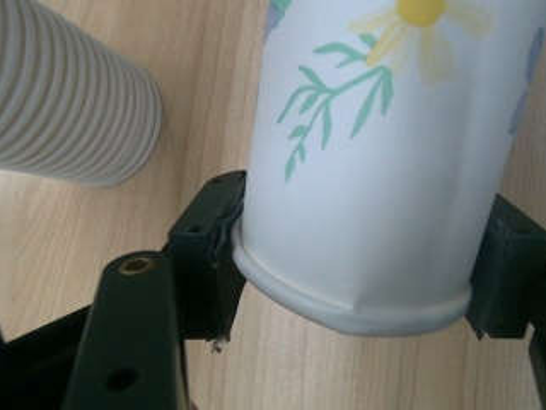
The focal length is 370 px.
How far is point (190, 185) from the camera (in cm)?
18.9
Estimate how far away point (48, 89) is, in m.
0.140
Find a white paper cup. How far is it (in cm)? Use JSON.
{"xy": [394, 82], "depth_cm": 5.7}
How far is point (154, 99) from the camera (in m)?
0.194
